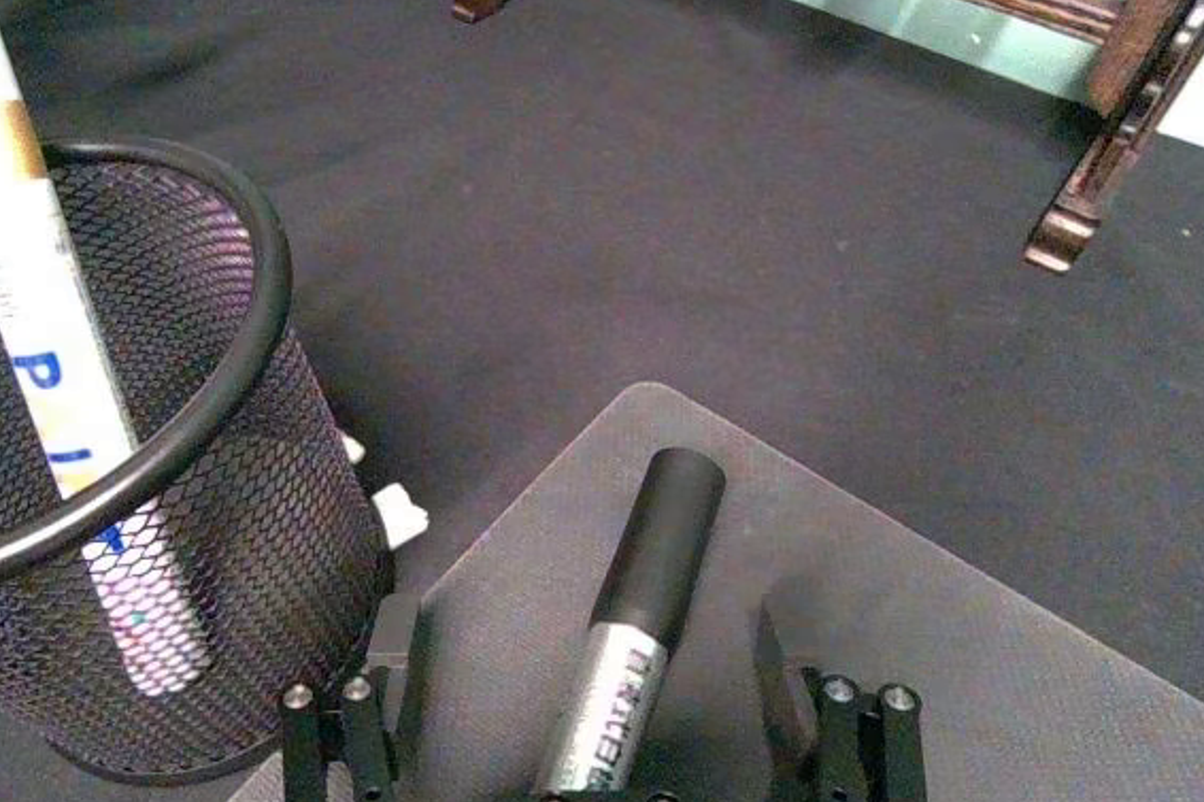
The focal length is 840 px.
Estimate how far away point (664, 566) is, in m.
0.179
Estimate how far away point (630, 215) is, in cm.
27.9
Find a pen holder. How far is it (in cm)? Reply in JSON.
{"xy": [256, 547], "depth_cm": 13.5}
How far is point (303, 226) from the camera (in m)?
0.279
